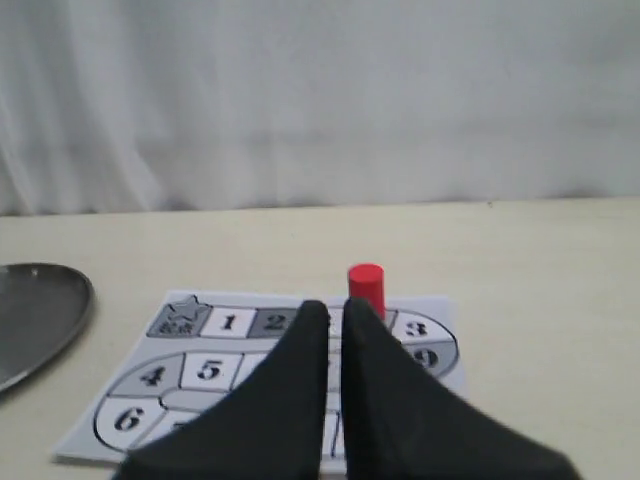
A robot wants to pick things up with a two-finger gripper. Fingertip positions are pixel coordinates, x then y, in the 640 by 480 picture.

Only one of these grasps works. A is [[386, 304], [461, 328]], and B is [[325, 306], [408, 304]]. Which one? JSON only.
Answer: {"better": "B", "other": "finger_hits_object"}

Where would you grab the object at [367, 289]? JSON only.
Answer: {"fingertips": [[337, 301], [395, 299]]}

